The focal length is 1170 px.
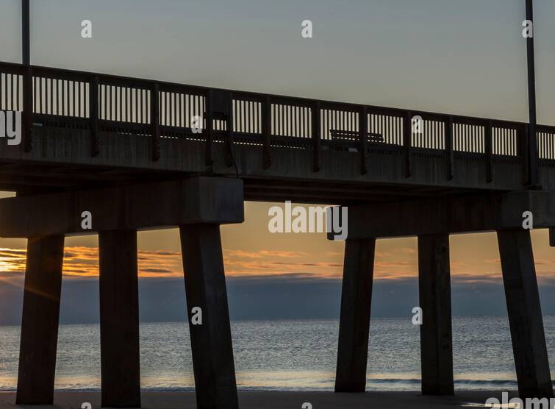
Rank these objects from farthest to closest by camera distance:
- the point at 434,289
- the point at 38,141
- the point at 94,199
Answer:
the point at 434,289, the point at 94,199, the point at 38,141

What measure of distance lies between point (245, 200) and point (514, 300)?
8.94 metres

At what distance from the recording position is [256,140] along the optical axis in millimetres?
28115

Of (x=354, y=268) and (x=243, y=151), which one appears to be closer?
(x=243, y=151)

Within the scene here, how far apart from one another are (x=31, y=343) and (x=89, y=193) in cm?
442

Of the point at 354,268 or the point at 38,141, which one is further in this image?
the point at 354,268

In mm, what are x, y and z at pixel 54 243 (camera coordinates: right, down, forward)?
(-5810, 1026, 30677)

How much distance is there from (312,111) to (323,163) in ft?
4.32

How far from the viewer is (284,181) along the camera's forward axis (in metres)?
29.3

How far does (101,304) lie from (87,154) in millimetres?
5897

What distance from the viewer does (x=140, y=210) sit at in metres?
28.1

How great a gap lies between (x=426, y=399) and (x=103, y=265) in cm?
1180

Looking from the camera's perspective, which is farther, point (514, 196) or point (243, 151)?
point (514, 196)

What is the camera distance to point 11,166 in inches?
981

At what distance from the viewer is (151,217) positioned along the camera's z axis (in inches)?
1091

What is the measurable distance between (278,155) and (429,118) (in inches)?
218

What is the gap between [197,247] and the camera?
27149mm

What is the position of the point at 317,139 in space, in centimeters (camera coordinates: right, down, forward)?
(98, -160, 2899)

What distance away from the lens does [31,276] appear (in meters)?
30.7

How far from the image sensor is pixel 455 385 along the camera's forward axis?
70649 mm

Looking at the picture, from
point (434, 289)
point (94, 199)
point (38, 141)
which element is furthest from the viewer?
point (434, 289)

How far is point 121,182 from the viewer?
28.5 m

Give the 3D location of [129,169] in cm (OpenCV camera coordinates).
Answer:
(-321, -75, 2565)
